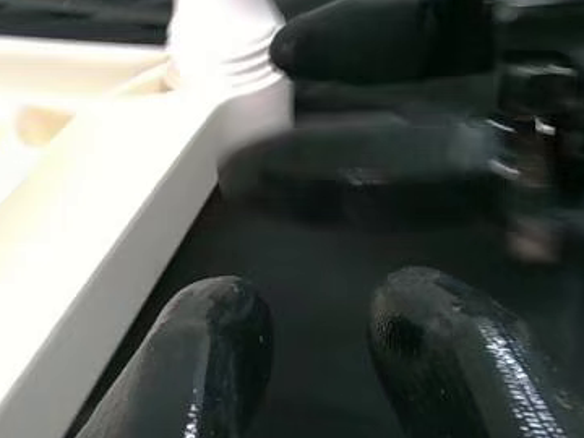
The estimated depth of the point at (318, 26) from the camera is 221 mm.
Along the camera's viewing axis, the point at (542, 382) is 66 mm out.
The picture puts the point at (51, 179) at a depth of 230 mm.
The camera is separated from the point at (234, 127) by 270 mm.
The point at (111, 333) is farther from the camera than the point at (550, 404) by 128 mm.
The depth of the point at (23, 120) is 282 mm.
